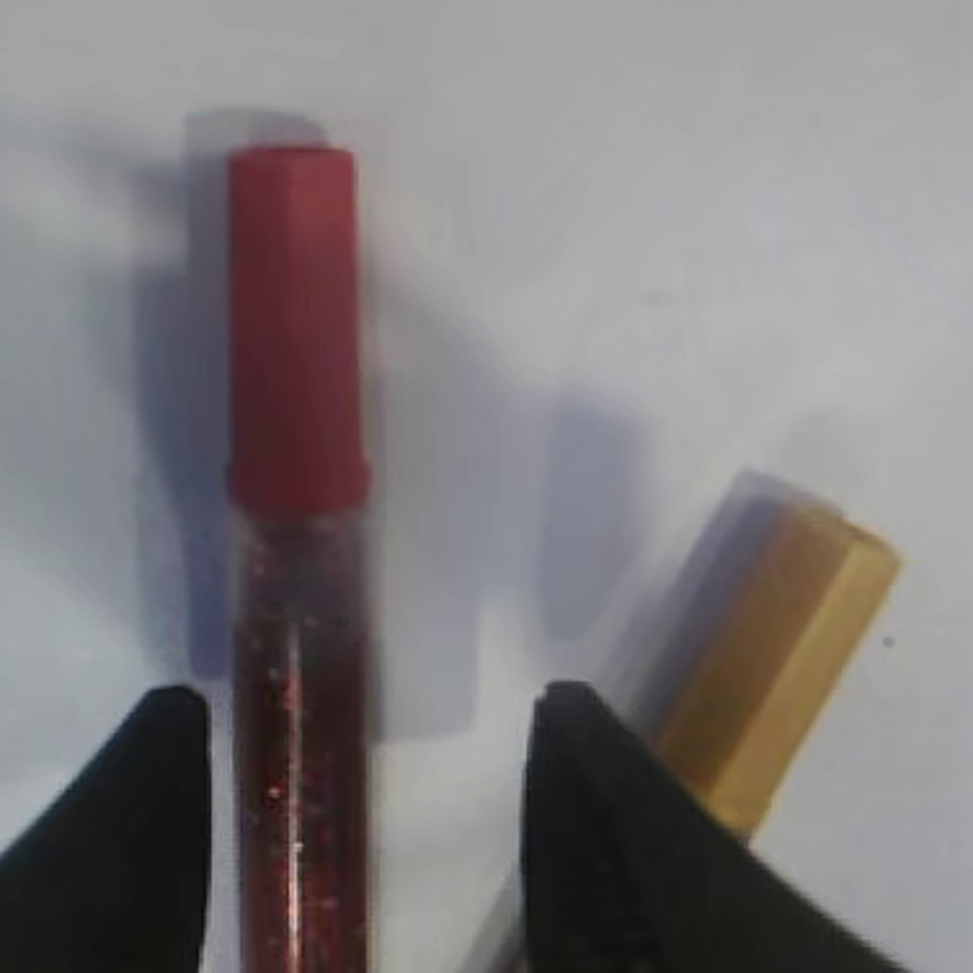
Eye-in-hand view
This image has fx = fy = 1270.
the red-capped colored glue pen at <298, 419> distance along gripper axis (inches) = 0.4
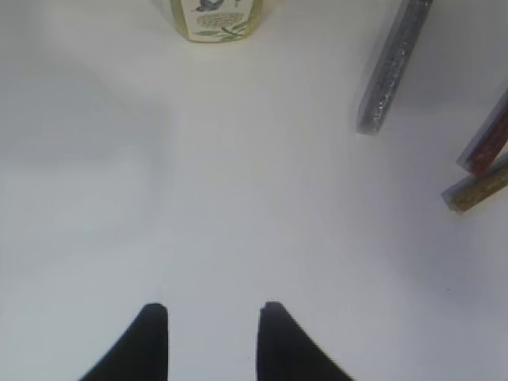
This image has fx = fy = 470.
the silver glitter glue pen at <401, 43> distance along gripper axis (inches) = 9.7
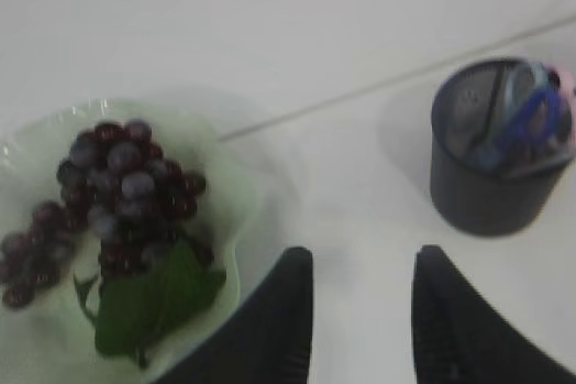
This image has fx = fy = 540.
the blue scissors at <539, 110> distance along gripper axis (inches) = 6.8
